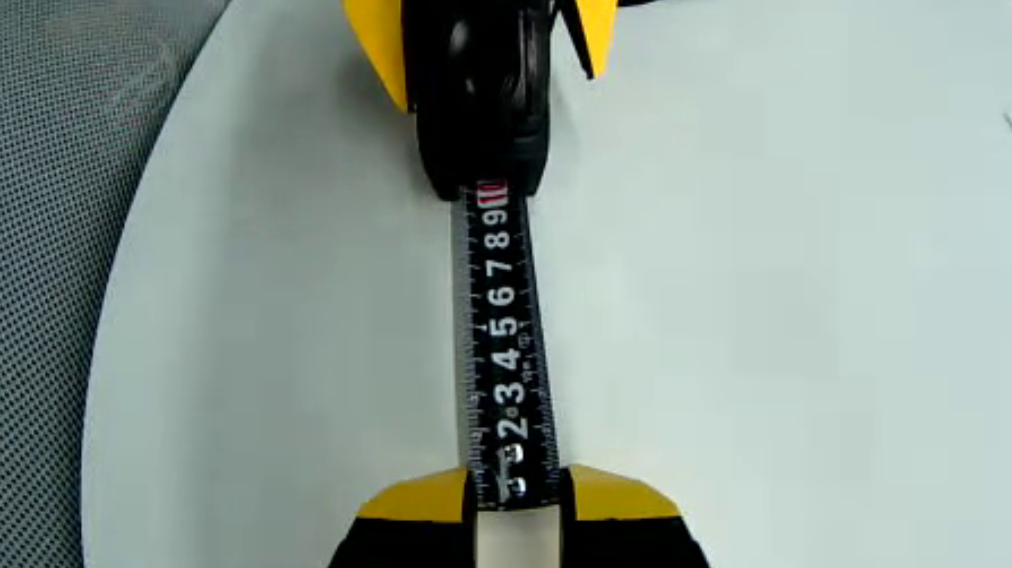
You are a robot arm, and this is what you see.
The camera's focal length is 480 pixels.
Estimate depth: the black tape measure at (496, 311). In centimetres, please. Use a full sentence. The black tape measure at (496, 311) is at a depth of 13.7cm.
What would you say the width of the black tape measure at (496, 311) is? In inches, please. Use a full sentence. From the image, the width of the black tape measure at (496, 311) is estimated at 0.9in.
